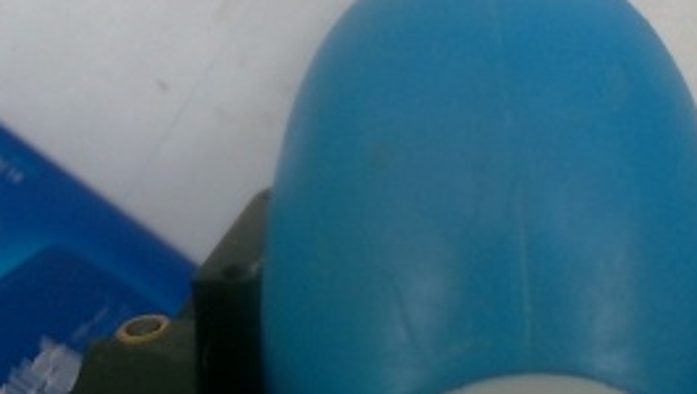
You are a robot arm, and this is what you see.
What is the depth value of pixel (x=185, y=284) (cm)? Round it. It's about 25cm away.
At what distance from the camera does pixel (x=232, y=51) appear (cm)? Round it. That's 24cm.
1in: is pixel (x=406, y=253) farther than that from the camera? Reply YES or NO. YES
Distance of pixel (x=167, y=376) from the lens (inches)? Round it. It's roughly 3in from the lens.
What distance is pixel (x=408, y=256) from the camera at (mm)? Close to 65mm.
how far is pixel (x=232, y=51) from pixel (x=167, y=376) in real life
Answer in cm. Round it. It comes to 19cm.
